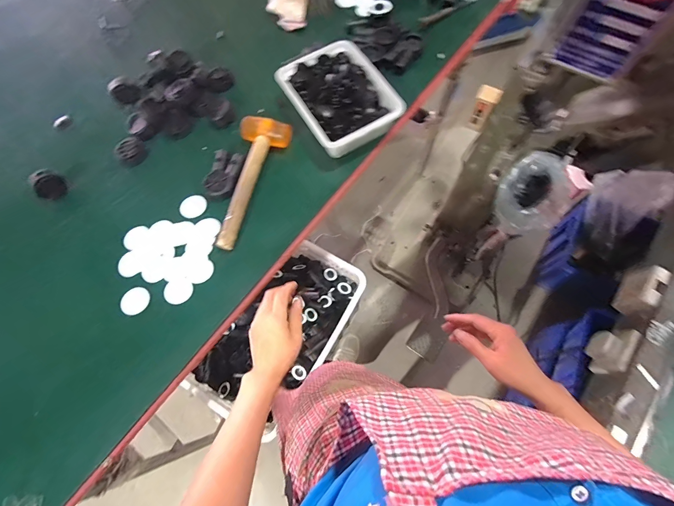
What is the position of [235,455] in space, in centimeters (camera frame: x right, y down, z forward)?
(-11.9, 23.7, 38.5)

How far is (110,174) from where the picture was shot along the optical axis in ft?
2.25

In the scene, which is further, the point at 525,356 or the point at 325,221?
the point at 325,221

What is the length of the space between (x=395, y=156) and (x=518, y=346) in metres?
1.31

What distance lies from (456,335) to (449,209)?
814 mm

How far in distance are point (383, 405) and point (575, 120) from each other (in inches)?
16.30

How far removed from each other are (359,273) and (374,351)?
45.9 centimetres

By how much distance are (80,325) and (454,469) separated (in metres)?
0.63

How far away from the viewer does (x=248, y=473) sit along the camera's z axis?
1.265 ft

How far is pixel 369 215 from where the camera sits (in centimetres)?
166.0

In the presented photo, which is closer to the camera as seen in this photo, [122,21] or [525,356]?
[525,356]

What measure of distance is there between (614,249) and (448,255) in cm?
60.0

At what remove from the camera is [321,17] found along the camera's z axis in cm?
80.5

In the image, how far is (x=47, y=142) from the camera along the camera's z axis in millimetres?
738

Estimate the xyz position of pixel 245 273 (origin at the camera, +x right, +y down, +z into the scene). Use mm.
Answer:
(-175, 39, 628)

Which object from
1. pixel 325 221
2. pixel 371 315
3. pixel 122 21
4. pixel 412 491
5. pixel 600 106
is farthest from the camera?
pixel 325 221

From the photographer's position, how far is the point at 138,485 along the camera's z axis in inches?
47.30

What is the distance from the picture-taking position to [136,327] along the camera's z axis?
1.895ft

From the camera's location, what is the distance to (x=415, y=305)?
1.39m

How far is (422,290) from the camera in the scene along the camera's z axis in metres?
1.38

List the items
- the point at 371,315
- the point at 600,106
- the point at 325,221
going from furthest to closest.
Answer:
the point at 325,221
the point at 371,315
the point at 600,106

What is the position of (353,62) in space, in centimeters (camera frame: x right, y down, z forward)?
(3.5, -39.6, 68.2)

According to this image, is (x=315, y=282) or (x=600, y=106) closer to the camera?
(x=600, y=106)
